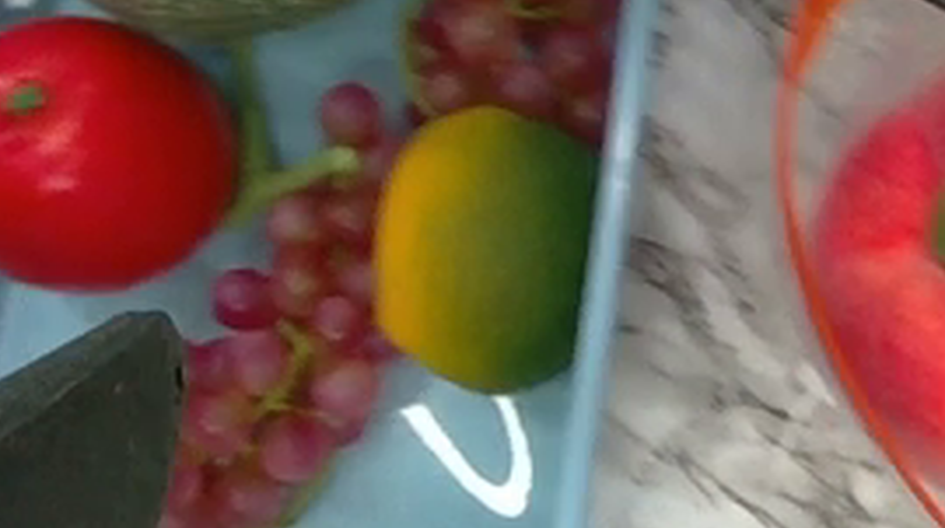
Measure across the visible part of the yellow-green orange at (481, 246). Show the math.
True size: about 7.0 cm
Edges: (463, 384), (499, 110)
Size in pixels = sqrt((499 - 463)^2 + (384 - 110)^2) = 276 px
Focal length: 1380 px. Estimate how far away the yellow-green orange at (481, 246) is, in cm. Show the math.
Distance from the camera = focal length * true size / size in pixels = 1380 * 7.0 / 276 = 35.0 cm
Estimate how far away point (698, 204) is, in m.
0.410
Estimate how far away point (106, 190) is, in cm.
36.1
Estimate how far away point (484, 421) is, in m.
0.404
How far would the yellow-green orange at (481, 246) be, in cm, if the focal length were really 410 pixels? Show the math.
Distance from the camera = focal length * true size / size in pixels = 410 * 7.0 / 276 = 10.4 cm
